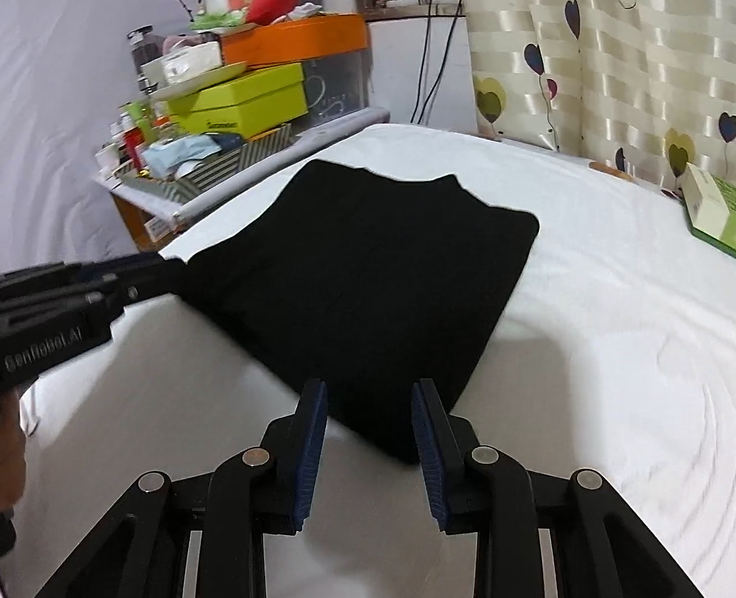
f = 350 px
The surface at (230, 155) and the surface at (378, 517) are 46.9 centimetres apart.
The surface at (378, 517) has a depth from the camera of 13.1 centimetres.
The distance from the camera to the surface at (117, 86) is 67.7 centimetres.
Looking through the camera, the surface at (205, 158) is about 44.7 centimetres away.
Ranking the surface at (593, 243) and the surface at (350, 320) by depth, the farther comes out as the surface at (593, 243).
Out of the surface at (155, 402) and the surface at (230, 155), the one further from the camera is the surface at (230, 155).
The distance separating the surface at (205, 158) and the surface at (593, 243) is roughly 49.7 centimetres.
